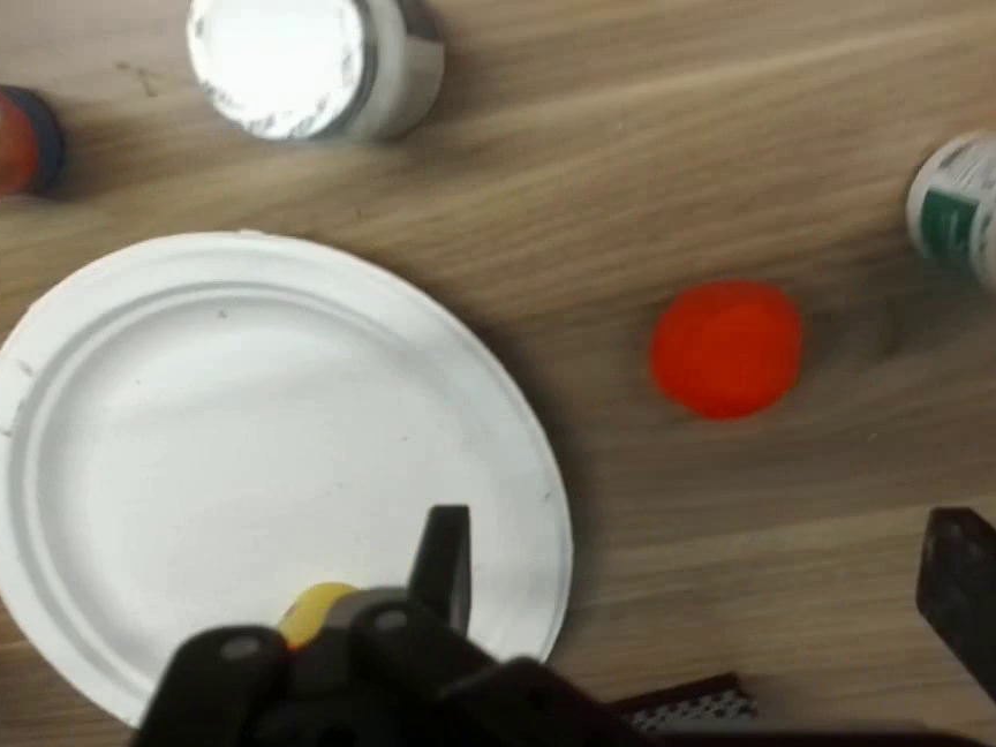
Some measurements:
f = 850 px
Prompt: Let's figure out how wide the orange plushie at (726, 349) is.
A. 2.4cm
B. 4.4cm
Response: B. 4.4cm

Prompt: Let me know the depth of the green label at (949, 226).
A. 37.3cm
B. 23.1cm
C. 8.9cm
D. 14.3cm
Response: B. 23.1cm

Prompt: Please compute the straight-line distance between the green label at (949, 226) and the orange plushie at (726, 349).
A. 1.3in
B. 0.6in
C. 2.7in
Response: C. 2.7in

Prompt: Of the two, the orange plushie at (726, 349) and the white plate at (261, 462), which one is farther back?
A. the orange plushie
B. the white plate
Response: B. the white plate

